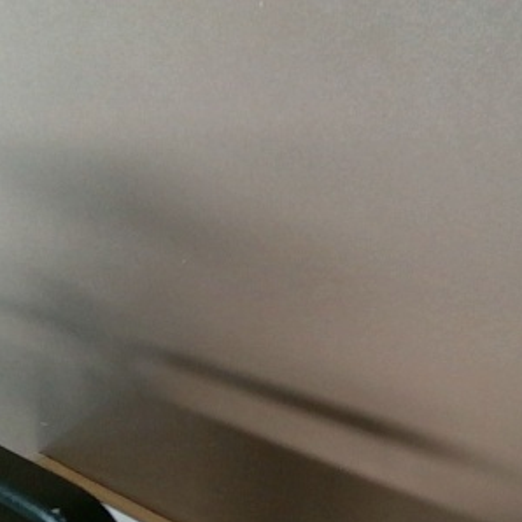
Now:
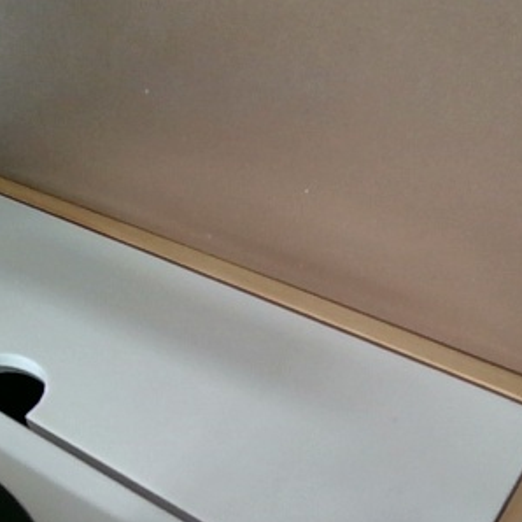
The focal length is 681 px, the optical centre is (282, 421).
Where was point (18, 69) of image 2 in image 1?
[114, 413]
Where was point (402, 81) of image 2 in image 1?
[400, 479]
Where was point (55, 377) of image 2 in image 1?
out of view
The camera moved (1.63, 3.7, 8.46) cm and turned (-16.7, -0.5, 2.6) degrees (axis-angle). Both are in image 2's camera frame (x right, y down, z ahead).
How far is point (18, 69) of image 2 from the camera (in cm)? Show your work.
In image 1: (114, 413)
Lens distortion: small
Without the rotation = (114, 413) rotated by (16.7, 0.5, -2.6) degrees = (108, 216)
Parallax in y = 216 - 69 = 147 px
Pixels from centre = 216 - 421 = -205 px
Depth = (focal length × move down - pixels from centre × move ahead) / parallax = (681 × 3.7 - (-205) × 8.46) / 147 = (2519.7 - (-1734.3)) / 147 = 4254 / 147 = 28.9 cm
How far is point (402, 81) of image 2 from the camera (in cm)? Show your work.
In image 1: (400, 479)
Lens distortion: small
Without the rotation = (400, 479) rotated by (16.7, 0.5, -2.6) degrees = (406, 273)
Parallax in y = 273 - 81 = 192 px
Pixels from centre = 273 - 421 = -148 px
Depth = (focal length × move down - pixels from centre × move ahead) / parallax = (681 × 3.7 - (-148) × 8.46) / 192 = (2519.7 - (-1252.08)) / 192 = 3771.78 / 192 = 19.6 cm
